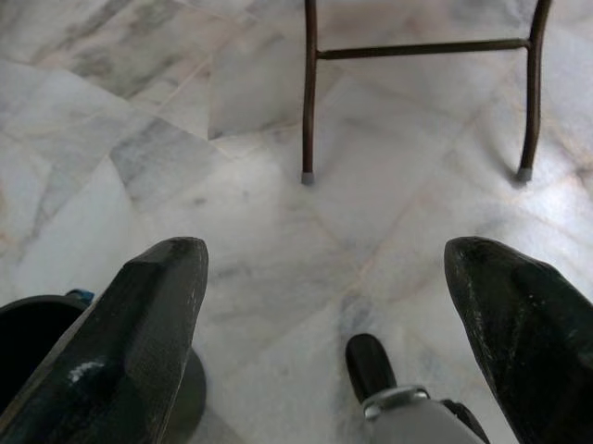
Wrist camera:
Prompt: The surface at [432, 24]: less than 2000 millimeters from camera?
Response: yes

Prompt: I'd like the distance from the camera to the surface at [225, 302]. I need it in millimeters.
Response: Approximately 720 millimeters.

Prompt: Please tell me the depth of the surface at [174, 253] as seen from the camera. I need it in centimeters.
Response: Looks like 8.2 centimeters.

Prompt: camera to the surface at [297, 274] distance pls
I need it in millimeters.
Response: Looks like 713 millimeters.

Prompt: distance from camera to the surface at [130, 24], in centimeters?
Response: Estimated at 98.4 centimeters.

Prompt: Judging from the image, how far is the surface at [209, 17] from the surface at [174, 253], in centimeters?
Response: Close to 104.1 centimeters.

